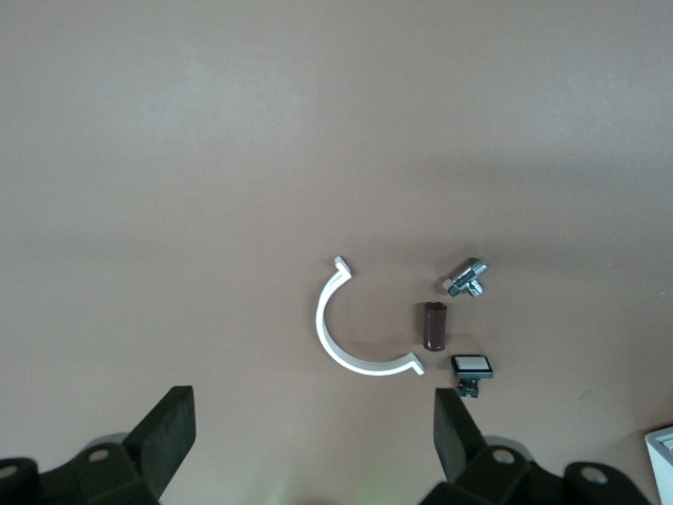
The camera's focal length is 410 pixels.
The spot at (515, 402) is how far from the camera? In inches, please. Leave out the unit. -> 23.4
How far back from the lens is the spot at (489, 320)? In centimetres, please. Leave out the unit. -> 55.8
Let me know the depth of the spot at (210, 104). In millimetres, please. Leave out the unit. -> 491
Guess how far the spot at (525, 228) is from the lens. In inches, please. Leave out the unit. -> 20.5
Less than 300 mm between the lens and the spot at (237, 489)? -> No.
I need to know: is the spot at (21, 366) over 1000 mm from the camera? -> No.
